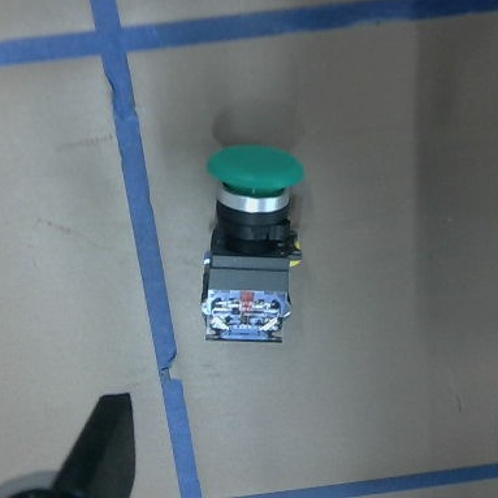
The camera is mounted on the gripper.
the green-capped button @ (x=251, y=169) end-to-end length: 37mm
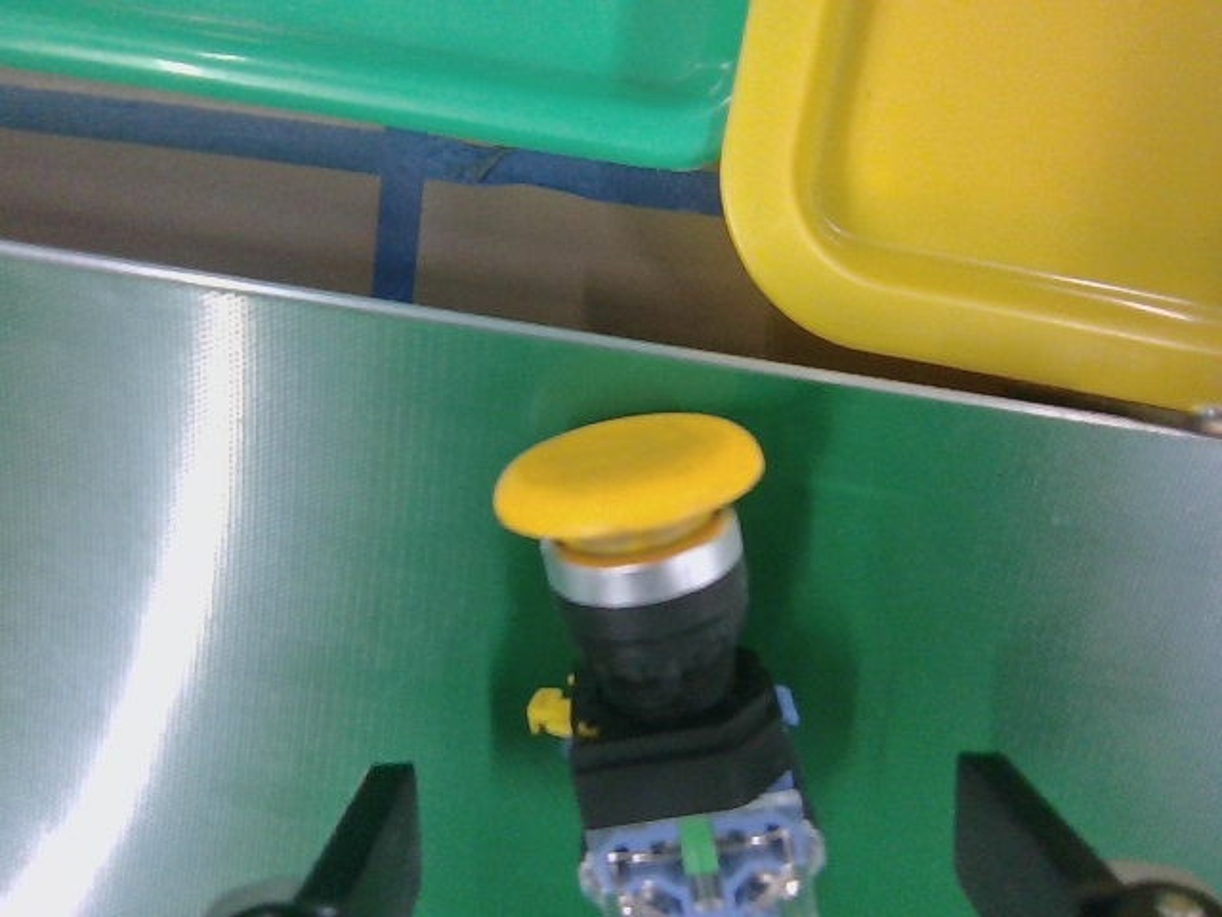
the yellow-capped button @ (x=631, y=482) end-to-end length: 41mm
